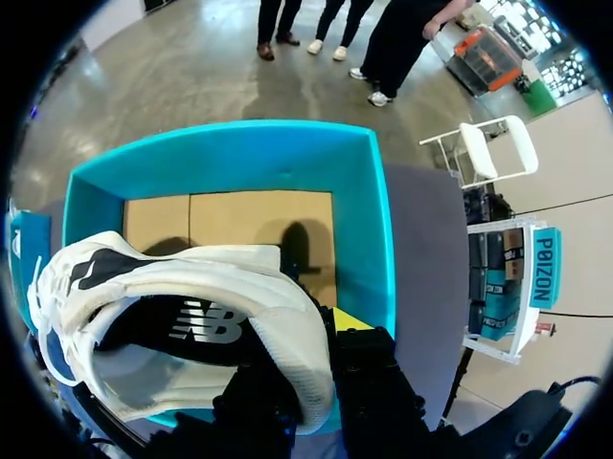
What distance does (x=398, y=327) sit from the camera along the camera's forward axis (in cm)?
30.9

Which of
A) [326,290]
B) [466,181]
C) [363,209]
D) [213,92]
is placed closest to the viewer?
[363,209]

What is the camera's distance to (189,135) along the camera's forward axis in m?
0.130

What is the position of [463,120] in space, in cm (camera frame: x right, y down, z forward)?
(161.2, -130.0, 156.3)

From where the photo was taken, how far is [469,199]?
1109 mm

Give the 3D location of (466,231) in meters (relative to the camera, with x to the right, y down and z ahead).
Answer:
(0.332, -0.007, 0.368)

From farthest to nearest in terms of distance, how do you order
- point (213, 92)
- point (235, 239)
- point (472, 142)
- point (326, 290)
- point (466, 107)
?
1. point (466, 107)
2. point (213, 92)
3. point (472, 142)
4. point (326, 290)
5. point (235, 239)

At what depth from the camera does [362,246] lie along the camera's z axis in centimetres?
20.0

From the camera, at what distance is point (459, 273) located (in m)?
0.354

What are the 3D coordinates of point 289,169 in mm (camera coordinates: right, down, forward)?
(-35, -75, 222)

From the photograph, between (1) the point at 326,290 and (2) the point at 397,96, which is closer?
(1) the point at 326,290

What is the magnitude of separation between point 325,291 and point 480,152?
4.544 ft

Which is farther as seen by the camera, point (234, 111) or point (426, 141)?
point (426, 141)

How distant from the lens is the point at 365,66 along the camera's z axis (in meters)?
1.172

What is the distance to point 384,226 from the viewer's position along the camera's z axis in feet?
0.523

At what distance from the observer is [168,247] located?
23.5cm

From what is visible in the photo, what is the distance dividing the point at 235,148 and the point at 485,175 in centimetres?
139.7

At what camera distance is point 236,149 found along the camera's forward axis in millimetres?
165

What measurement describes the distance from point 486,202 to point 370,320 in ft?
4.689

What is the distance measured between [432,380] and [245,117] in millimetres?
1510

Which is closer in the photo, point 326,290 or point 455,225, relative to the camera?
point 326,290

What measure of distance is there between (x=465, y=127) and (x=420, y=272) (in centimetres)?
122.9

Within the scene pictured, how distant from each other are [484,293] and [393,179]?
45.33 inches
